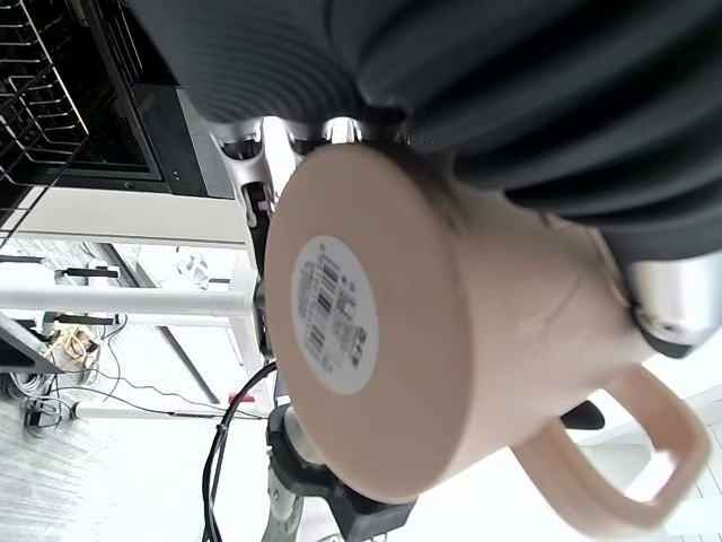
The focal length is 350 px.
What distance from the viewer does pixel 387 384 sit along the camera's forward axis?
87mm

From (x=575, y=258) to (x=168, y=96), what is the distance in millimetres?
531

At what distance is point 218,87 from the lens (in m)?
0.077

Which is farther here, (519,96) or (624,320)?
(624,320)

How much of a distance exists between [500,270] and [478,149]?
0.079 ft

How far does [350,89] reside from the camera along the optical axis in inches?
2.87

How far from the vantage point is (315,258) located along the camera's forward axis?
96 millimetres

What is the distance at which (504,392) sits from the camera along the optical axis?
0.251 feet

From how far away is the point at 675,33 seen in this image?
4.0 cm

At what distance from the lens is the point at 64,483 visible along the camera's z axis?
3.688 feet

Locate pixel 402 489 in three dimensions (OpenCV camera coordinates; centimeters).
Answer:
(0.9, 5.2, 9.1)

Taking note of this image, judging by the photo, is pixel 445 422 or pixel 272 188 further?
pixel 272 188

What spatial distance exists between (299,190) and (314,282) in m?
0.025

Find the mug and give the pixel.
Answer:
[452, 339]

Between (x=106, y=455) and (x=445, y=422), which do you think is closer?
(x=445, y=422)

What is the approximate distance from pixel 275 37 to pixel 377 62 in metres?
0.021

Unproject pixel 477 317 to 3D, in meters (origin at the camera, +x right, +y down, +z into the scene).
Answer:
(0.022, 0.006, 0.070)

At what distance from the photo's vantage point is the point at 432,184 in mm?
70
